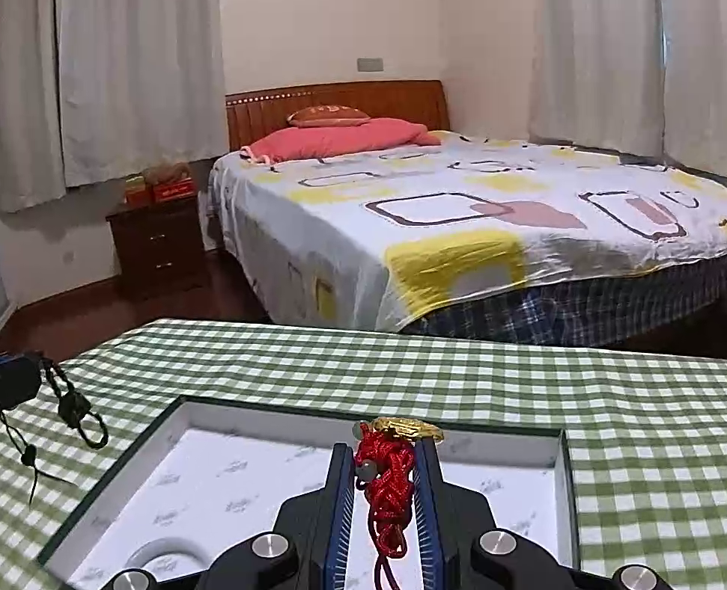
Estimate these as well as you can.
Estimate the distance between the camera and the red corded charm at (x=388, y=486).
[A] 2.3 inches
[B] 4.4 inches
=> [B] 4.4 inches
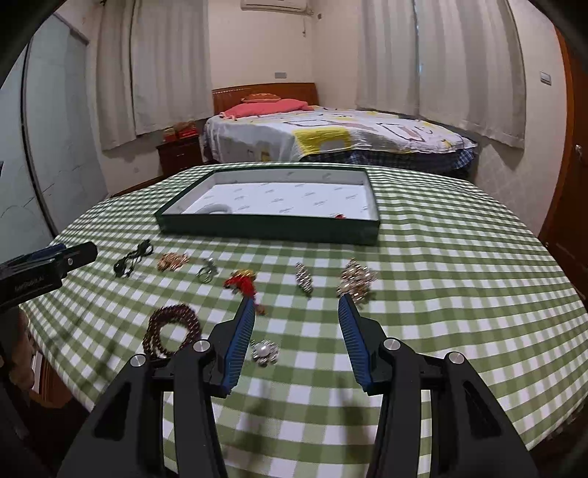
Estimate the distance between the camera and the spot at (x=142, y=99).
[A] 90.0 inches
[B] 60.3 inches
=> [B] 60.3 inches
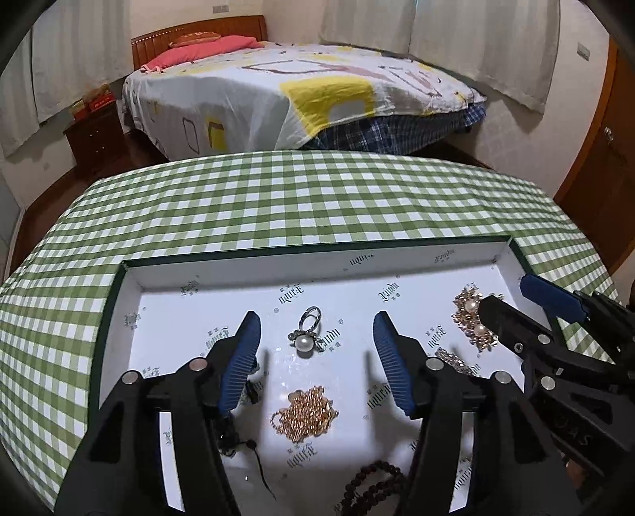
Estimate the distance between the camera and the spot at (x=523, y=255).
[A] 12.0 inches
[B] 3.3 inches
[C] 23.0 inches
[D] 6.3 inches
=> [D] 6.3 inches
